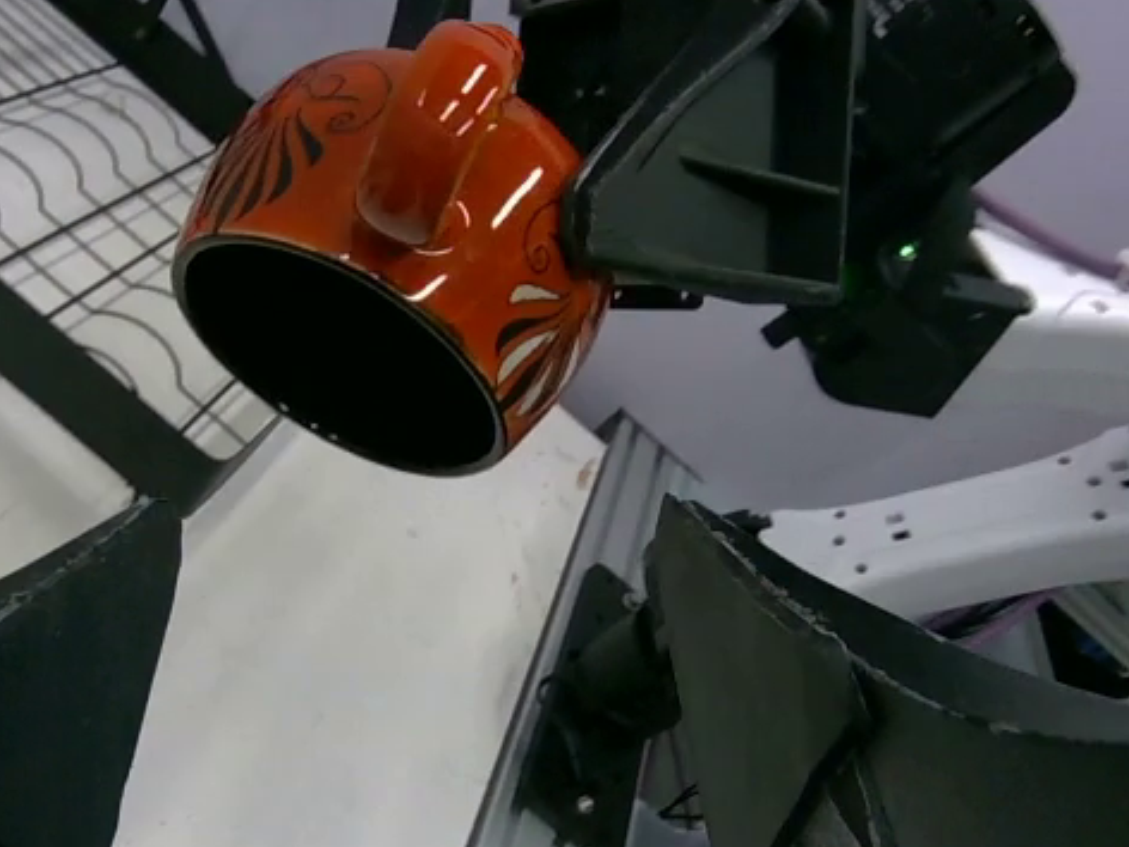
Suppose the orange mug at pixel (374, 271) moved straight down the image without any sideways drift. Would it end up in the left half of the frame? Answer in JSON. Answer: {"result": "yes"}
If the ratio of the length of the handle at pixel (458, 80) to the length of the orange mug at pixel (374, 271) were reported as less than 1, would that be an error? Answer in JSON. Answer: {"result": "no"}
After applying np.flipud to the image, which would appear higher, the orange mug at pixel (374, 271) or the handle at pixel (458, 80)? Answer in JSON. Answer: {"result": "the orange mug"}
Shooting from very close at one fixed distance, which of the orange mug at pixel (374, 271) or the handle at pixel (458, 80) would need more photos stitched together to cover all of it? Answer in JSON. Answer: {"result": "the orange mug"}
